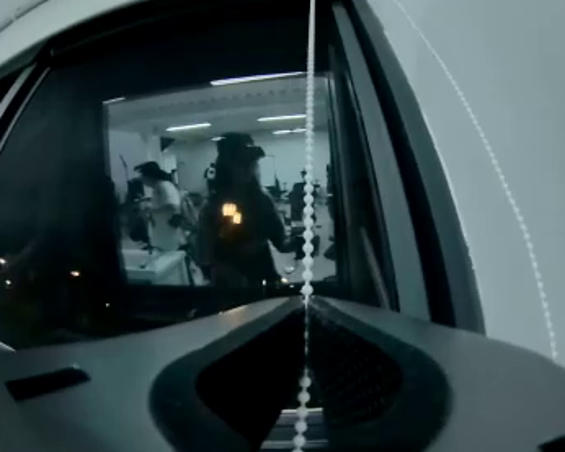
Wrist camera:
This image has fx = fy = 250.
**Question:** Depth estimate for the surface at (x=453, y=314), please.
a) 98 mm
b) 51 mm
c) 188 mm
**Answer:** c

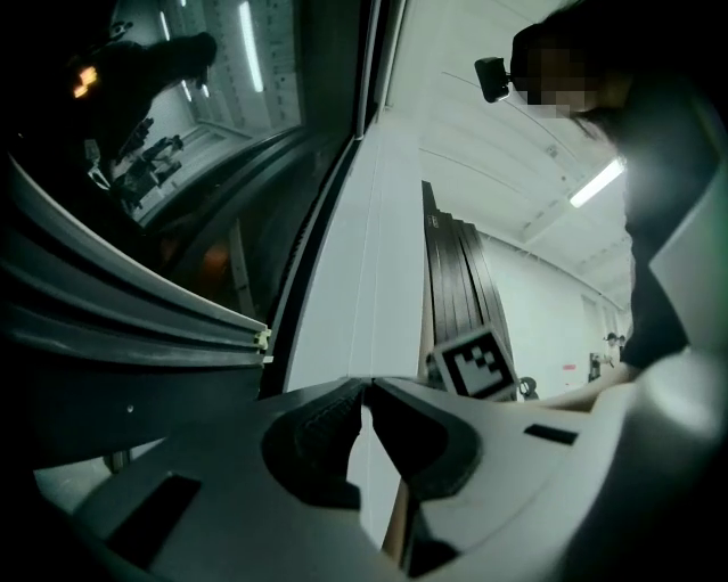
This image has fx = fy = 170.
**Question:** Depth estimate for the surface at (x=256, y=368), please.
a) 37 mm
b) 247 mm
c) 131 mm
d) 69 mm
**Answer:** b

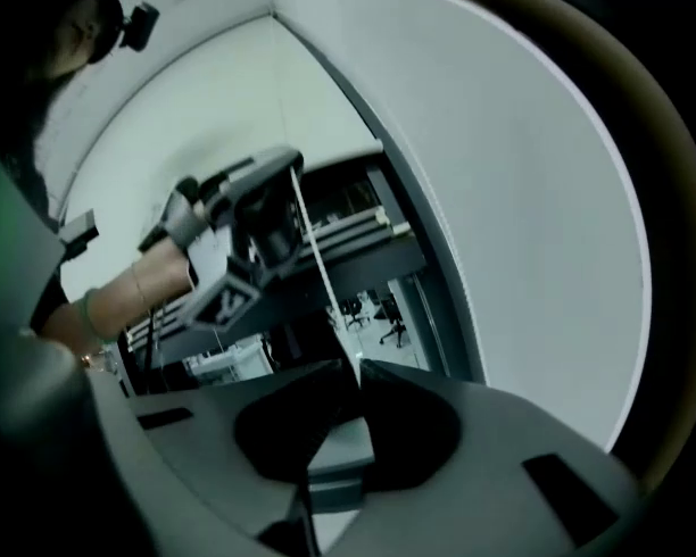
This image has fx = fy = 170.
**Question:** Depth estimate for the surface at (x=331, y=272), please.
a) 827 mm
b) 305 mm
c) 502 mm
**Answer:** b

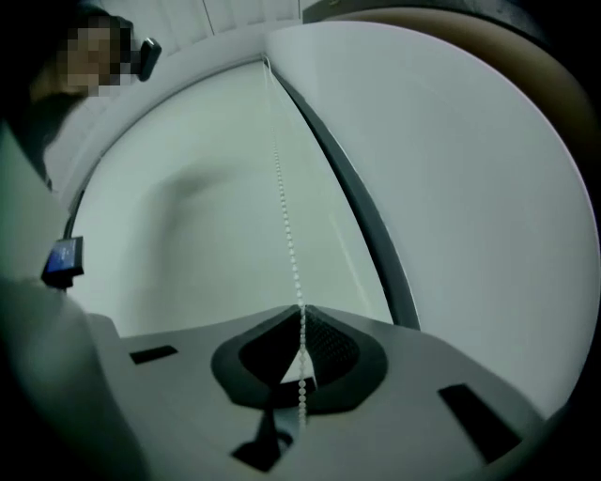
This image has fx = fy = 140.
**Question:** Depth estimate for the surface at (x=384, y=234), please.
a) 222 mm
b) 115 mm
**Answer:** a

